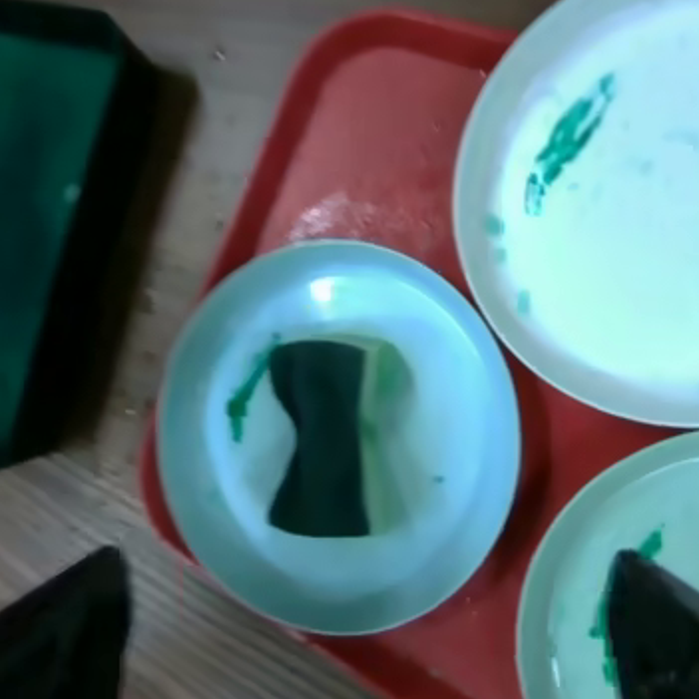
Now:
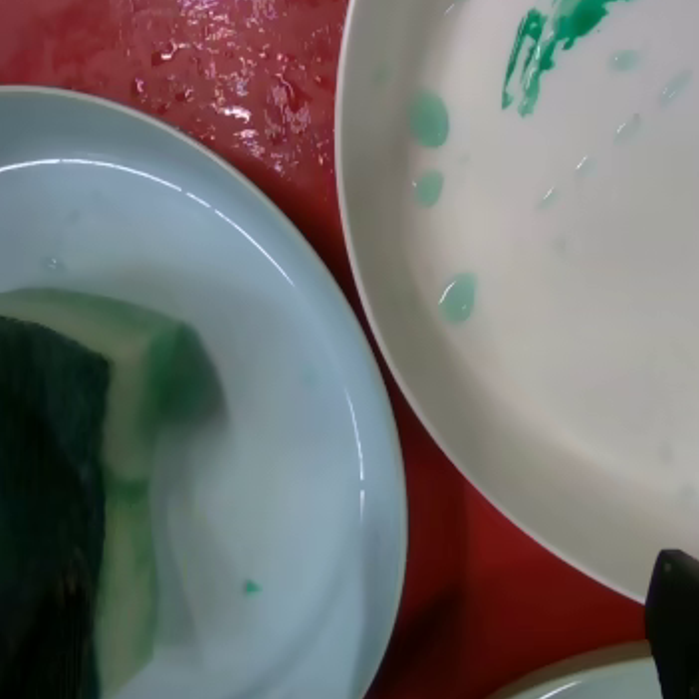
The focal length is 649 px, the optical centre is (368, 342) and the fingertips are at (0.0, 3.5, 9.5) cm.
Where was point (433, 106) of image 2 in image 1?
[495, 218]
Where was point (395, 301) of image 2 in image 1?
[494, 308]
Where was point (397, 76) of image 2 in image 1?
[477, 209]
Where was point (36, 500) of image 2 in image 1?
[332, 428]
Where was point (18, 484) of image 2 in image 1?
[323, 421]
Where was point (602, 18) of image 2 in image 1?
[561, 171]
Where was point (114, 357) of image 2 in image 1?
[367, 349]
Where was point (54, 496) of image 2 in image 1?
[339, 426]
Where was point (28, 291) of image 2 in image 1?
[309, 339]
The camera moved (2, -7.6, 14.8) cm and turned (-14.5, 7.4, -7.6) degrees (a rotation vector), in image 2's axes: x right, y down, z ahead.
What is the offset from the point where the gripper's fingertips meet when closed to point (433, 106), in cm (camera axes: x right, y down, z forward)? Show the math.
In image 1: (495, 218)
Lens distortion: small
Without the rotation = (495, 218) rotated by (14.5, -7.4, 7.6) degrees = (444, 54)
Parallax in y = 54 - 106 = -52 px
Pixels from centre = 54 - 342 = -288 px
Depth = (focal length · move down - pixels from centre · move ahead) / parallax = (649 · (-7.6) - (-288) · 14.8) / (-52) = (-4932.4 - (-4262.4)) / (-52) = -670 / (-52) = 12.9 cm
Right of the camera = (x - centre x) · depth / focal length = (433 - 368) · 12.9 / 649 = 1.3 cm
Down from the camera = (y - centre y) · depth / focal length = (106 - 342) · 12.9 / 649 = -4.7 cm
From the fingertips = (right, down, depth) - fingertips = (1.3, -4.7, 12.9) - (0.0, 3.5, 9.5) = (1.3, -8.2, 3.4) cm
If I closed now, would that point be between the fingertips? no
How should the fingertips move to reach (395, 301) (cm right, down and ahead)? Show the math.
In image 1: (494, 308)
Lens distortion: small
Without the rotation = (494, 308) rotated by (14.5, -7.4, 7.6) degrees = (427, 152)
Parallax in y = 152 - 301 = -149 px
Pixels from centre = 152 - 342 = -190 px
Depth = (focal length · move down - pixels from centre · move ahead) / parallax = (649 · (-7.6) - (-190) · 14.8) / (-149) = (-4932.4 - (-2812)) / (-149) = -2120.4 / (-149) = 14.2 cm
Right of the camera = (x - centre x) · depth / focal length = (395 - 368) · 14.2 / 649 = 0.6 cm
Down from the camera = (y - centre y) · depth / focal length = (301 - 342) · 14.2 / 649 = -0.9 cm
From the fingertips = (right, down, depth) - fingertips = (0.6, -0.9, 14.2) - (0.0, 3.5, 9.5) = (0.6, -4.4, 4.7) cm
If I closed now, would that point be between the fingertips? no
